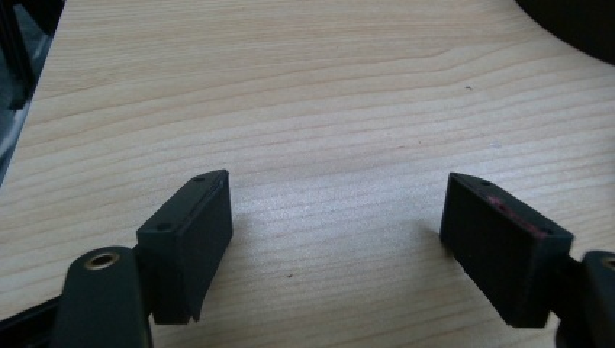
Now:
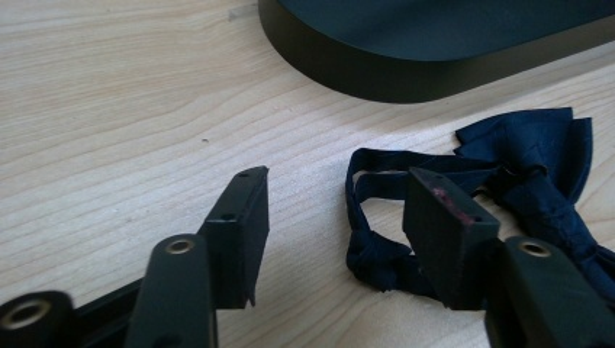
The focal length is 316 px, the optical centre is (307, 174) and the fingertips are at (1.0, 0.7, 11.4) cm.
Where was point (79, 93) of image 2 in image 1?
[338, 28]
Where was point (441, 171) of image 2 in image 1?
out of view
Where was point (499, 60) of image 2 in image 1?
out of view
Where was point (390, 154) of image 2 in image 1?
out of view
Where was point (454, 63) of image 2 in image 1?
out of view
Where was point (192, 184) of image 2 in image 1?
[461, 126]
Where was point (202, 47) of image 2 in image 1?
[450, 4]
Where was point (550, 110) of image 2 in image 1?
out of view
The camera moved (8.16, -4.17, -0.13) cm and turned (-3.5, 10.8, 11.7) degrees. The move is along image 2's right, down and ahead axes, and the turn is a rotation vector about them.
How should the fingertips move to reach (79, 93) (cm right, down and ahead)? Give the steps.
Same point in image 1: (338, 28)
Lens distortion: small
Without the rotation = (338, 28) rotated by (3.5, -10.8, -11.7) degrees = (245, 5)
Shift in x = 245 - 79 = 166 px
Pixels from centre = 245 - 307 = -62 px
Depth = (focal length · move right - pixels from centre · move ahead) / shift = (316 · 8.16 - (-62) · (-0.13)) / 166 = (2578.56 - 8.06) / 166 = 2570.5 / 166 = 15.5 cm
Right of the camera ≈ -11.4 cm
Down from the camera ≈ -4.0 cm
From the fingertips = (right, down, depth) - fingertips = (-11.4, -4.0, 15.5) - (1.0, 0.7, 11.4) = (-12.4, -4.7, 4.1) cm
Between the fingers? no
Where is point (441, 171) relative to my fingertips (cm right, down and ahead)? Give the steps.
Same point in image 1: out of view, so can't triangulate
Depth ≈ 13.9 cm
Right of the camera = (x - centre x) · depth / focal length = (441 - 307) · 13.9 / 316 = 5.9 cm
Down from the camera = (y - centre y) · depth / focal length = (171 - 174) · 13.9 / 316 = -0.1 cm
From the fingertips = (right, down, depth) - fingertips = (5.9, -0.1, 13.9) - (1.0, 0.7, 11.4) = (4.9, -0.8, 2.5) cm
Between the fingers? no
